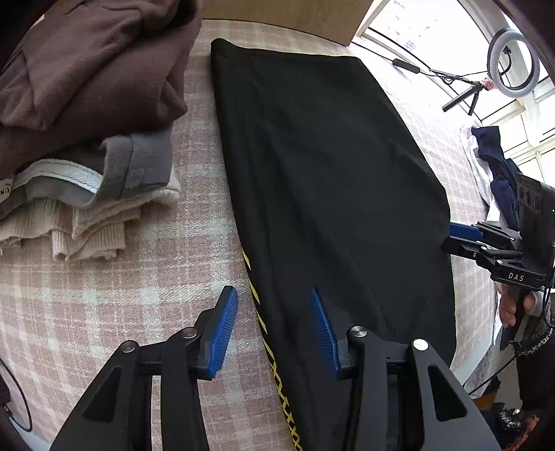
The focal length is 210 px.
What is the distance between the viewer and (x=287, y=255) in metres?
0.136

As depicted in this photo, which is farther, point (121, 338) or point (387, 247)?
point (387, 247)

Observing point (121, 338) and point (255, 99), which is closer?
point (121, 338)

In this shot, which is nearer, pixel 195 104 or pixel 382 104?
pixel 195 104

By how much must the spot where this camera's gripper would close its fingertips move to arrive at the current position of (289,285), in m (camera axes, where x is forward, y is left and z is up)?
(0.001, -0.009, 0.003)

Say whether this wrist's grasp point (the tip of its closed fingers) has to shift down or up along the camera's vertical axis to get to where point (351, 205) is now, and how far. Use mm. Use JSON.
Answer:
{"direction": "up", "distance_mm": 57}

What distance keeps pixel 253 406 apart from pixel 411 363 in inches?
4.23

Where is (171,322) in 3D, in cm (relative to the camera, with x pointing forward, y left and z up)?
(10.8, 6.1, -5.2)

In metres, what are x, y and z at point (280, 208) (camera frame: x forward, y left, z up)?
(0.143, -0.004, 0.018)

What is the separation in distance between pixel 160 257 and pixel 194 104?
0.128 meters

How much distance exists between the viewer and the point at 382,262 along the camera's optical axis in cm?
15.4

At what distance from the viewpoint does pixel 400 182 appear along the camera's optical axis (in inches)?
7.11

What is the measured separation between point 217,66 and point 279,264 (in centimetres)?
20.3

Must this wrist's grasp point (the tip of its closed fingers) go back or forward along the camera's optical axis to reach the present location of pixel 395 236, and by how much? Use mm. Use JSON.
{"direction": "forward", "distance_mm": 33}

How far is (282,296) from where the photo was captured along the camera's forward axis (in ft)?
0.420

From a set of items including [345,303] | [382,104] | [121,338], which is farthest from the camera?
[382,104]

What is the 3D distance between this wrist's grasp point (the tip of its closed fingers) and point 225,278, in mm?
31

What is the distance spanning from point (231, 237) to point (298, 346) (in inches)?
3.18

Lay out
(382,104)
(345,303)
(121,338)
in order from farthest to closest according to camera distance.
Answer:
(382,104) → (345,303) → (121,338)

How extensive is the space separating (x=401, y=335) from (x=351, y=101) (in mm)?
242

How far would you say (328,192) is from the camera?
15.5cm

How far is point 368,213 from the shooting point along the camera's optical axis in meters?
0.161

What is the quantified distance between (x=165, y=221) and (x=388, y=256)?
167 mm

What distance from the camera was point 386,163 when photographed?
0.596 ft

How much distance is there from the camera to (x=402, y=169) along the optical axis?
18.6cm

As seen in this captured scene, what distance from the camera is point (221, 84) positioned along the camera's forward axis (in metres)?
0.156

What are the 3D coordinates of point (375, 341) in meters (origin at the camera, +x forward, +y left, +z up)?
(0.067, -0.037, -0.040)
